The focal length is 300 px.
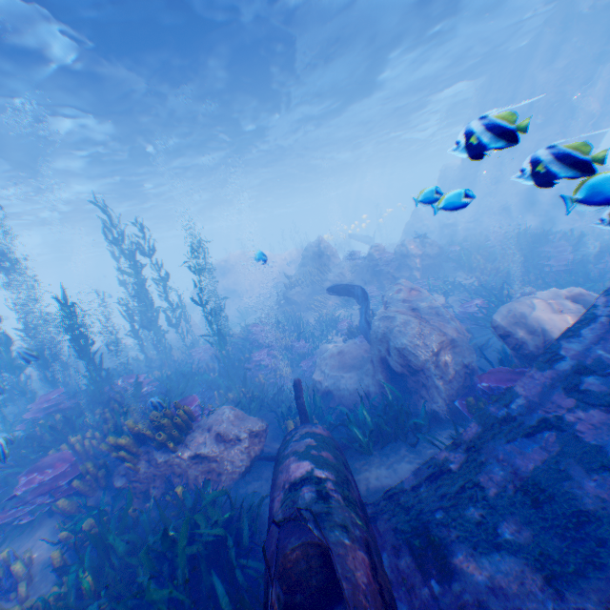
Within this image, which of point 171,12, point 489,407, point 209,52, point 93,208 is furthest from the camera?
point 93,208

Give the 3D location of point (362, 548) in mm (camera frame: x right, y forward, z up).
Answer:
(603, 3191, -2548)

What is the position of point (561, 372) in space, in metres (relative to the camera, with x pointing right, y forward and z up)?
(3.86, 4.59, -1.01)

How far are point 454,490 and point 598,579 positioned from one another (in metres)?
1.62

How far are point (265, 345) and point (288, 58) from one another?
13.1 meters

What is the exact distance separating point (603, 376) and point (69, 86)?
18.1 metres

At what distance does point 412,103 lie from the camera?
23.4m

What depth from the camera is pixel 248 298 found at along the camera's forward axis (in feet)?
82.3

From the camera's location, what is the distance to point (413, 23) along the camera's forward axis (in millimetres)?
13789

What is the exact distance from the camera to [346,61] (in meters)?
15.4

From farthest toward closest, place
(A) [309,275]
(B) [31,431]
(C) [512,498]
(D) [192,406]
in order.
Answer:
(A) [309,275] → (B) [31,431] → (D) [192,406] → (C) [512,498]

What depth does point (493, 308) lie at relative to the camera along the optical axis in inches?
444

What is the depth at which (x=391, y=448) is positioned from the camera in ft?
21.2

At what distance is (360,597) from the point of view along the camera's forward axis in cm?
254

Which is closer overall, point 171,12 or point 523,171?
point 523,171

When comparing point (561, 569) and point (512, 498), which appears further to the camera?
point (512, 498)

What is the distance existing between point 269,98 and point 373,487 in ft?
62.2

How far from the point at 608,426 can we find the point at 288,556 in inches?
156

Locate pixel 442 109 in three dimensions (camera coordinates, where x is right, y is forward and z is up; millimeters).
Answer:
(12044, 26672, 17128)

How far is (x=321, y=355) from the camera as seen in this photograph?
34.3 feet

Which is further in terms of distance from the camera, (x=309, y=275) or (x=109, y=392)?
(x=309, y=275)

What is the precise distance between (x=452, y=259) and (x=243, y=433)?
1333cm

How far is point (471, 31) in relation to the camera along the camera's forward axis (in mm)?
15758
